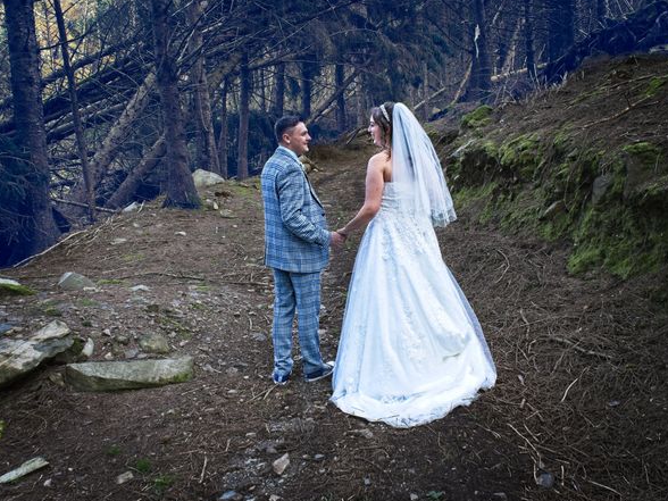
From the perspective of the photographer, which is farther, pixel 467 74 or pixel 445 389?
pixel 467 74

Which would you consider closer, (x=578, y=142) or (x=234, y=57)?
(x=578, y=142)

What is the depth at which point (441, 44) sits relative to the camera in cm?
1758

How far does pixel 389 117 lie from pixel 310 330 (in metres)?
1.83

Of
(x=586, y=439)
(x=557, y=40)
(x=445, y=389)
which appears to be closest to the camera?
(x=586, y=439)

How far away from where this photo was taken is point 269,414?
4057mm

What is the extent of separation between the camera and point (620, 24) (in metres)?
11.9

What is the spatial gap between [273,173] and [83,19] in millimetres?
18112

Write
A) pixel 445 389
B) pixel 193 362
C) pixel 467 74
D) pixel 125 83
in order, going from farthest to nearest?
pixel 467 74, pixel 125 83, pixel 193 362, pixel 445 389

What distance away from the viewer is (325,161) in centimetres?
1660

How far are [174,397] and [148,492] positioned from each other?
3.79 ft

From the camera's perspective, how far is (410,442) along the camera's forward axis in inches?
138

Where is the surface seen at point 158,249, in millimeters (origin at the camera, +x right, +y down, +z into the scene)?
(-2702, -17, 8330)

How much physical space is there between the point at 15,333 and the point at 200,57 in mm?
9002

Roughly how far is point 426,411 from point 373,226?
1.54 m

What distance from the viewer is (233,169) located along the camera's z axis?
64.8 ft

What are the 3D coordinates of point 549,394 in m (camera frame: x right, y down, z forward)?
(1.54, 1.03, 3.84)

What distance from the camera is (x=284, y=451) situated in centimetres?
354

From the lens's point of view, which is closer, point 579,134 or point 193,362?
point 193,362

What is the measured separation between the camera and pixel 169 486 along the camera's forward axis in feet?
10.4

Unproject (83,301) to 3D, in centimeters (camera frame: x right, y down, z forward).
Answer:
(-251, 51, 541)

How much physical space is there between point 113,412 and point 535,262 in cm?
426

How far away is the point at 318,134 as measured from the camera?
22.6 m
